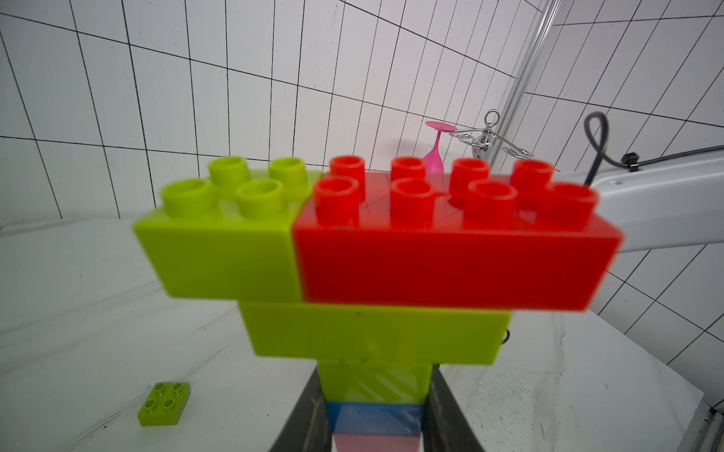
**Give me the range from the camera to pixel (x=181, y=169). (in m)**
0.516 metres

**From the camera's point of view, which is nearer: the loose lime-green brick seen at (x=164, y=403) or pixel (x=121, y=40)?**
the loose lime-green brick seen at (x=164, y=403)

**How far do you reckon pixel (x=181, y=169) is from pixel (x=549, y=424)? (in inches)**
29.7 inches

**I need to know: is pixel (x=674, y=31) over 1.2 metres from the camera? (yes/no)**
no

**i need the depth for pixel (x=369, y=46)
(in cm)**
56.9 centimetres

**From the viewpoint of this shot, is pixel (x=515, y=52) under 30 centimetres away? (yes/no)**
no

